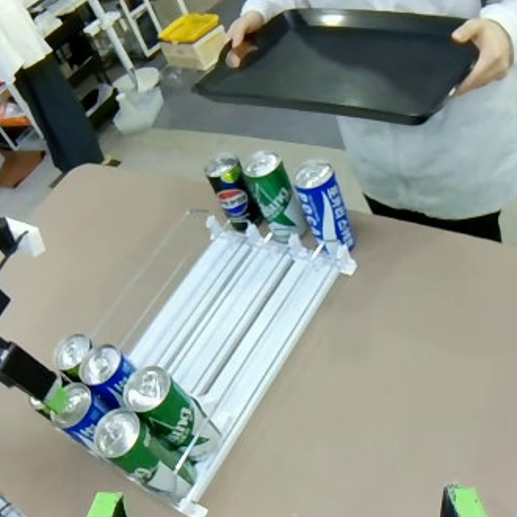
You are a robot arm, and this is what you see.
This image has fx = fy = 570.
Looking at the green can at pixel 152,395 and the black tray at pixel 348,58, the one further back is the black tray.
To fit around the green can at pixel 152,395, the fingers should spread 0.050 m.
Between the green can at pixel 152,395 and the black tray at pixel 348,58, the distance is 0.500 m.
